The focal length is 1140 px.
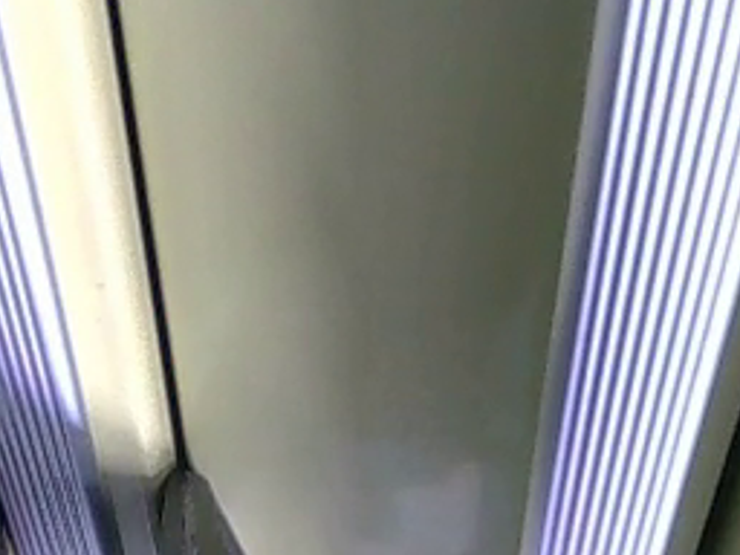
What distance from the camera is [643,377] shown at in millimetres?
98

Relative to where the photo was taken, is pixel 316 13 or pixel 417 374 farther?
pixel 417 374

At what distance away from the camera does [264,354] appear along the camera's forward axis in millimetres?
120

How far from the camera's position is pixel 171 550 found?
4.47 inches

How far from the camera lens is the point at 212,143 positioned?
0.344 feet

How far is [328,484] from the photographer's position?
13.0 centimetres

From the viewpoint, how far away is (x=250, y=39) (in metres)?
0.10

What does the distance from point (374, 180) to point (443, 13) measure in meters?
0.02

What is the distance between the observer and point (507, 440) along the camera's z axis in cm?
12.2

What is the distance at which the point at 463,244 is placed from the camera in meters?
0.11

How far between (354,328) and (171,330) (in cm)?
2.0

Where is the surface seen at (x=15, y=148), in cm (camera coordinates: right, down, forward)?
(-2.9, -1.1, 8.9)

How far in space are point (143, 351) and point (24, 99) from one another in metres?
0.04

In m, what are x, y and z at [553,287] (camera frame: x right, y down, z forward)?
(0.016, 0.001, 0.109)

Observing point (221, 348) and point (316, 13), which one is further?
point (221, 348)

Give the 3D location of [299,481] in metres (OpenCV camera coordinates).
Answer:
(-0.008, 0.024, 0.131)

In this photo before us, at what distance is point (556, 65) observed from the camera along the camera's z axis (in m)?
0.10

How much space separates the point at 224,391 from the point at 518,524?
36 millimetres

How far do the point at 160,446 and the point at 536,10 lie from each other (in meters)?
0.06
